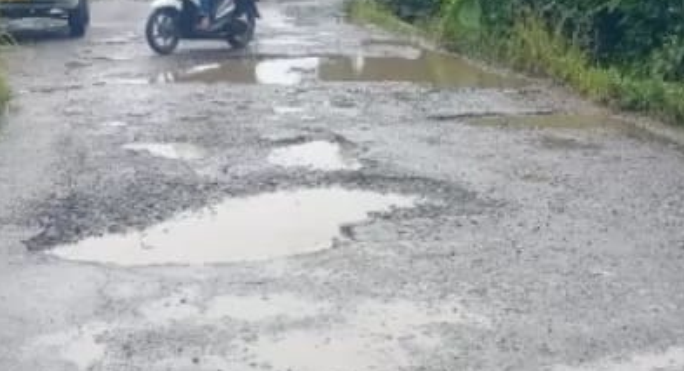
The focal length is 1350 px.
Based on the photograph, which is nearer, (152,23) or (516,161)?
(516,161)

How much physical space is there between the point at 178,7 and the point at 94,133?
6106mm

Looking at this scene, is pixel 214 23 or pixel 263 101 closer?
pixel 263 101

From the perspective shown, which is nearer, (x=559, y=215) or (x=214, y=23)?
(x=559, y=215)

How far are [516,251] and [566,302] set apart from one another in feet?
3.02

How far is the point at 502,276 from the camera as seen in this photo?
6437 millimetres

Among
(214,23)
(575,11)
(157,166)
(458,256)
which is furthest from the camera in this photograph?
(214,23)

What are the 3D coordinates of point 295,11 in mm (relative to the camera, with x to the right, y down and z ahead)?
(-827, -3078, 24016)

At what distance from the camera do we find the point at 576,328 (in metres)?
5.64

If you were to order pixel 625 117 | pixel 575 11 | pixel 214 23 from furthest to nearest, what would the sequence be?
pixel 214 23, pixel 575 11, pixel 625 117

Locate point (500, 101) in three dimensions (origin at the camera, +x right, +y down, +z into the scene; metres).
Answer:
(1.47, -0.77, 12.49)

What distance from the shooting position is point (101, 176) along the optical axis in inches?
344

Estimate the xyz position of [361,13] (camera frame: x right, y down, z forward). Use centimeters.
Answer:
(32, -287, 2255)

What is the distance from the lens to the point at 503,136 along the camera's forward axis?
10.5 m

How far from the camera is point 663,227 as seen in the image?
24.5 feet

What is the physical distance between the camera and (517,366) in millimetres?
5163

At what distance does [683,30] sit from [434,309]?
6.92 meters

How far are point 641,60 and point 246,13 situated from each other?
5693 millimetres

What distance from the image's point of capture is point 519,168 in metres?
9.23

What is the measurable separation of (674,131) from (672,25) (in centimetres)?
190

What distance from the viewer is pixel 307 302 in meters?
6.00

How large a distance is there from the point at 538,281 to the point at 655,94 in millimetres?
5464

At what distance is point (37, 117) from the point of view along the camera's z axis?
11.3 metres
